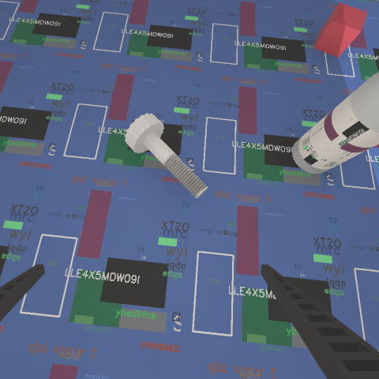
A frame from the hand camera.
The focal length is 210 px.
Work out whether the bottle @ x=365, y=117 or the bolt @ x=148, y=137 is the more distant one. Answer: bolt
What is the direct line distance between the cube @ x=340, y=29 and point x=35, y=153, in centimeters? A rough figure will do. Answer: 45
Point x=366, y=201 farther than point x=40, y=219 by, in centimeters? A rough figure will do. Answer: 5
